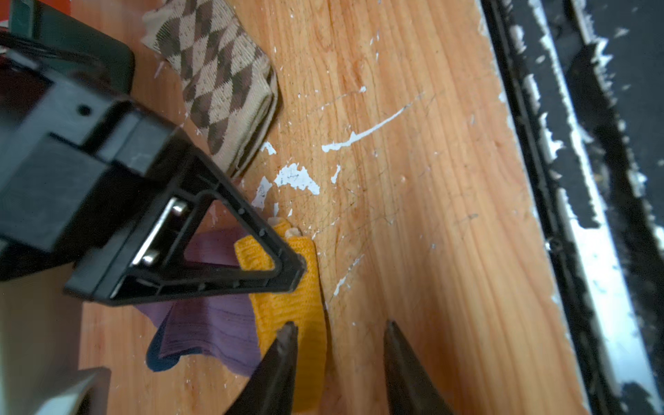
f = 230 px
**Point column 411, row 289 vs point column 562, row 139, which is nearer the lens?**
Point column 562, row 139 is closest.

**Estimate how far from the lens point column 591, row 370 is.**
Somewhere near 78 millimetres.

**Quick one: depth of point column 75, row 108?**
66 millimetres.

**Give me the range from the camera to point column 159, row 278.**
Approximately 93 millimetres.

